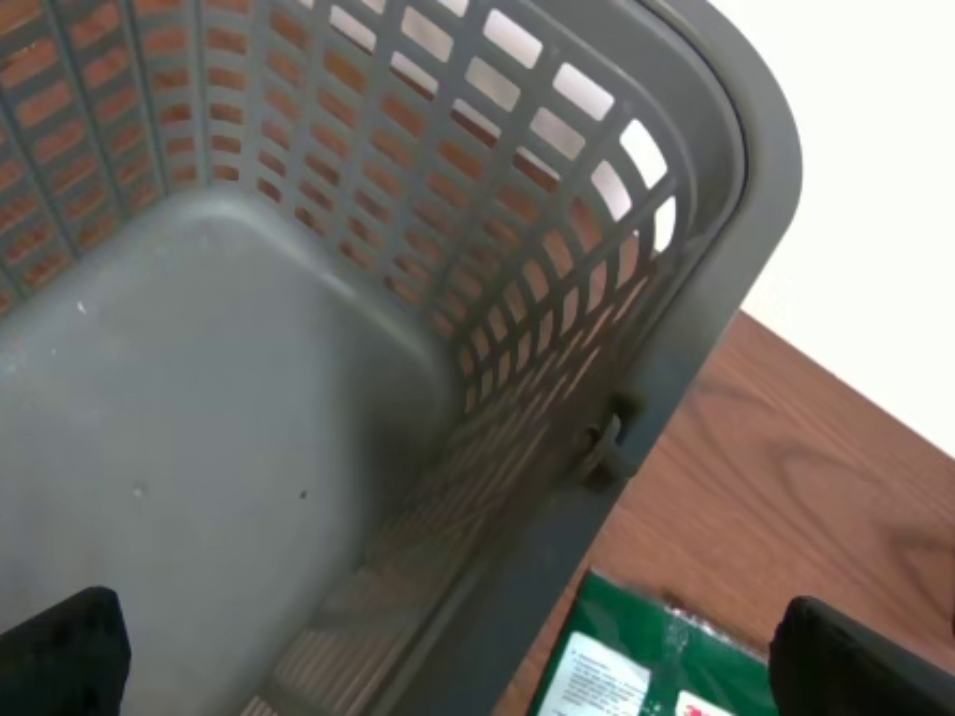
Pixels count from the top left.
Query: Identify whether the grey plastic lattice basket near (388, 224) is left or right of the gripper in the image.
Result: Left
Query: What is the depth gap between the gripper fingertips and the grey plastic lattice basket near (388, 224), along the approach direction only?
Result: 13.4 inches
